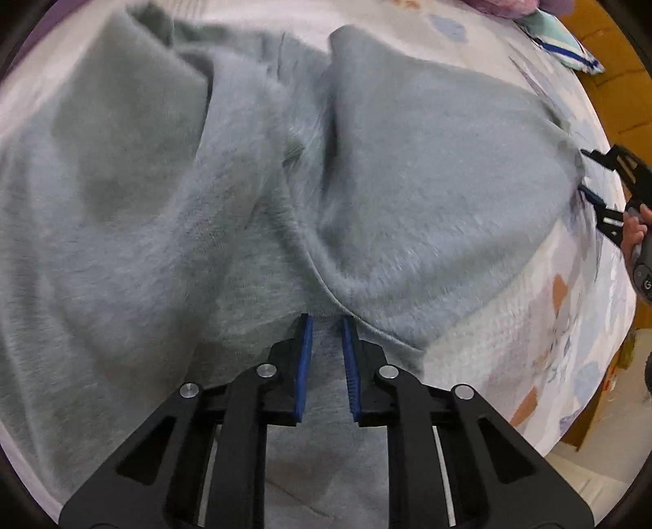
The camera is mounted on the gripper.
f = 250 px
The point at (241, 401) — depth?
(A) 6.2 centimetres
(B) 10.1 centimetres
A

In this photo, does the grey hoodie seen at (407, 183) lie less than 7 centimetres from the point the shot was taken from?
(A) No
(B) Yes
A

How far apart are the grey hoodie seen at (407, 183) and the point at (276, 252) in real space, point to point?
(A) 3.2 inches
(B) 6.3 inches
A

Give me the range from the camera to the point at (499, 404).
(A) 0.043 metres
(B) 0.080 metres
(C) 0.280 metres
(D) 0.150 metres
D

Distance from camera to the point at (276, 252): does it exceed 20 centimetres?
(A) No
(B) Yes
A

